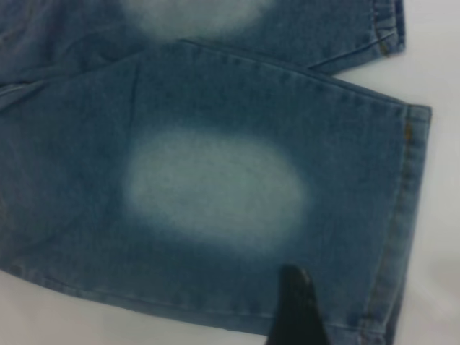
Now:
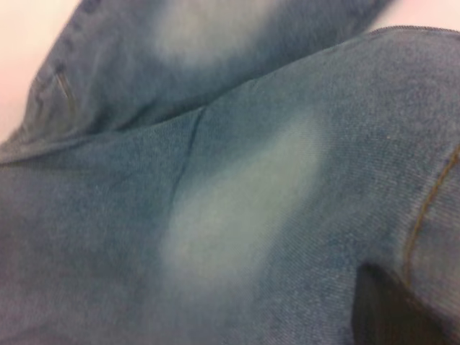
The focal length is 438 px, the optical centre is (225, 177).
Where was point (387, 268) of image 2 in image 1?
moved
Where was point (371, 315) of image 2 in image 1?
on the gripper
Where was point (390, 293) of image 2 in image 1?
on the gripper
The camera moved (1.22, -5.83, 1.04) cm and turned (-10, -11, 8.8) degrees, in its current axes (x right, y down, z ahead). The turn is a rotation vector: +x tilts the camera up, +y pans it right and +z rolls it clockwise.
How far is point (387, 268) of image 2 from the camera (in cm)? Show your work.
Same point in image 1: it moved, so can't triangulate
Depth by eye ≈ 11.3 cm
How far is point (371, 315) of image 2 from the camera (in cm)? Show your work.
Same point in image 1: it moves with the camera, so can't triangulate
Depth by eye ≈ 9.7 cm
